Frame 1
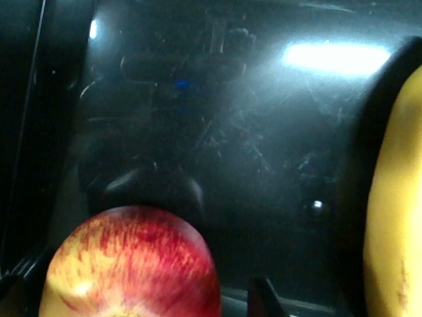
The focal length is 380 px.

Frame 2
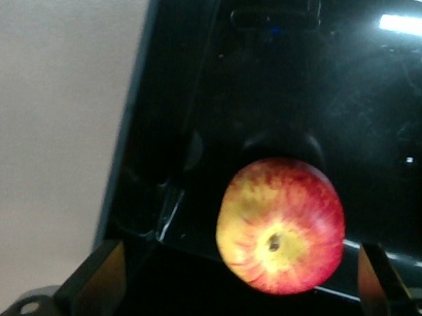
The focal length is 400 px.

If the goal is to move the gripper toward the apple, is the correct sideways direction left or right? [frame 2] right
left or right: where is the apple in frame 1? left
